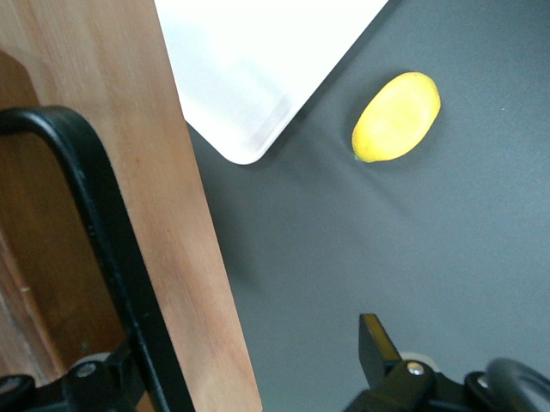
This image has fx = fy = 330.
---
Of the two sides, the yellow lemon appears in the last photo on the right.
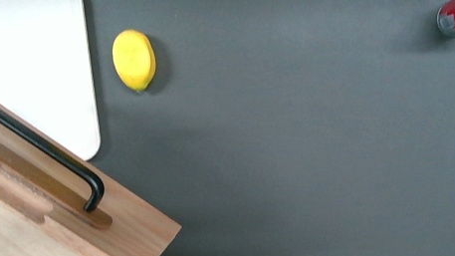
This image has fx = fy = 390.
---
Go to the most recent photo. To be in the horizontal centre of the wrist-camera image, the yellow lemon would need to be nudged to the right.
